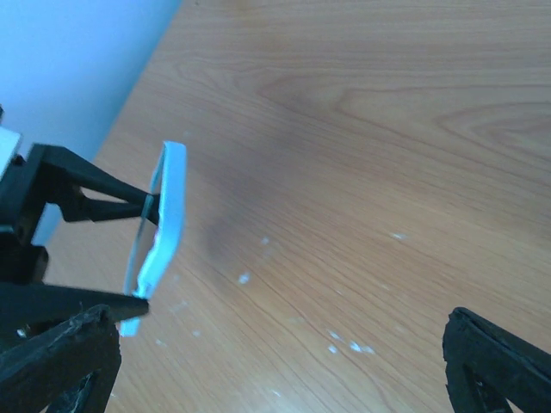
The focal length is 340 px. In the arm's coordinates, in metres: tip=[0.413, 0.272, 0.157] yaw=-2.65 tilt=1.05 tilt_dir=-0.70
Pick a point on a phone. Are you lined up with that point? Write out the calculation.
Phone: at (144, 279)
Going straight down, the gripper lands at: (412, 346)
Offset right in the picture ≈ -0.110 m
Offset up in the picture ≈ 0.033 m
Picture right, in the arm's axes = (cos(yaw), sin(yaw)) = (cos(-2.65), sin(-2.65)) = (-0.882, -0.472)
Picture up, in the arm's axes = (-sin(yaw), cos(yaw)) = (0.472, -0.882)
Move = offset right × picture right + offset up × picture up = -0.110 × (-0.882, -0.472) + 0.033 × (0.472, -0.882) = (0.113, 0.023) m
New position = tip + move = (0.413, 0.272) + (0.113, 0.023) = (0.526, 0.295) m
Distance to move = √(0.113² + 0.023²) = 0.115 m
Lined up (within 0.02 m)? 0.115 ≥ 0.02, so no
